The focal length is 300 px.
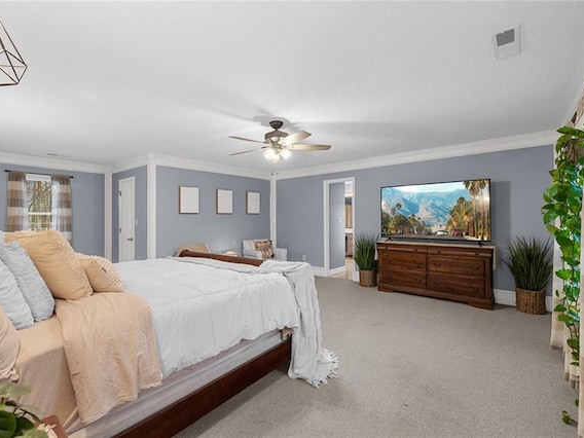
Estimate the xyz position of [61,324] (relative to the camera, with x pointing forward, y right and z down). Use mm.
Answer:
(1405, -1119, 510)

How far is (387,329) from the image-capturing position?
11.6 feet

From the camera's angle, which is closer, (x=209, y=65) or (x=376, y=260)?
(x=209, y=65)

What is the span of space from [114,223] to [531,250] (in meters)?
7.19

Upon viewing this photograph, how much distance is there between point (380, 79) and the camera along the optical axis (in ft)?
8.36

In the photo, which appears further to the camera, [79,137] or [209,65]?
[79,137]

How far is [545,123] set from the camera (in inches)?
153

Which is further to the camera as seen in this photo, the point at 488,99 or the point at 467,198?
the point at 467,198

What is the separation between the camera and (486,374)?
2.57m

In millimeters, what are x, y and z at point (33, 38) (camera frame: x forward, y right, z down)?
(1865, -1672, -1164)

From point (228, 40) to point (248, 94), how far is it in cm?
78

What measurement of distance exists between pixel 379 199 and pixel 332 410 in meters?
4.26

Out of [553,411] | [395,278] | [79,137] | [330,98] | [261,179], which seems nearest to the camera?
[553,411]

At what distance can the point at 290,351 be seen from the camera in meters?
2.56

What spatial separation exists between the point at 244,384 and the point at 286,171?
5478mm

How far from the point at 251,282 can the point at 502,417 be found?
190 cm

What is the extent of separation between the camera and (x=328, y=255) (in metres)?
6.65

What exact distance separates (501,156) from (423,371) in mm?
3586

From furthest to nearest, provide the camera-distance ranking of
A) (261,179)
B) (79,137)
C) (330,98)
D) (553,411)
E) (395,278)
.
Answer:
1. (261,179)
2. (395,278)
3. (79,137)
4. (330,98)
5. (553,411)

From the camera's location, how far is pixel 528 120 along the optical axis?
376cm

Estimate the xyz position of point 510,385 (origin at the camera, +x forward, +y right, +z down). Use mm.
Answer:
(2428, 1687, 1288)

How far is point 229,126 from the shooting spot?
367 cm

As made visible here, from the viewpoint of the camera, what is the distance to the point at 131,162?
5.59m
